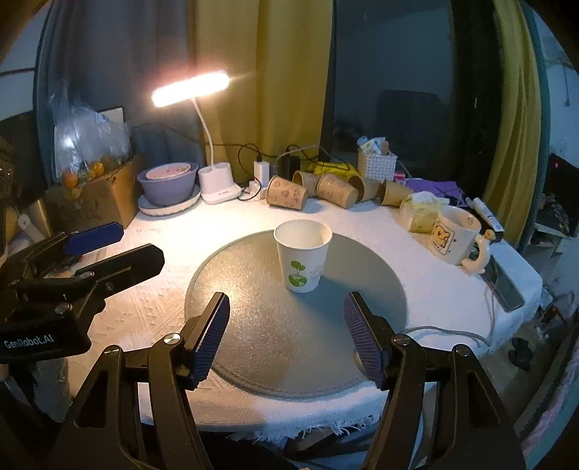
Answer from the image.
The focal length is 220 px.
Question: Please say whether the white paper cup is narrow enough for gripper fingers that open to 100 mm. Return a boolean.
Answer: True

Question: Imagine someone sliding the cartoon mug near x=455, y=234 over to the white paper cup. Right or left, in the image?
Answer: left

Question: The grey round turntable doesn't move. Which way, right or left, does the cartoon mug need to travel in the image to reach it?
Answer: left

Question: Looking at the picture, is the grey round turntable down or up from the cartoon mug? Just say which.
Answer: down

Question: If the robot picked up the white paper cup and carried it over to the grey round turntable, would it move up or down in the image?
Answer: down

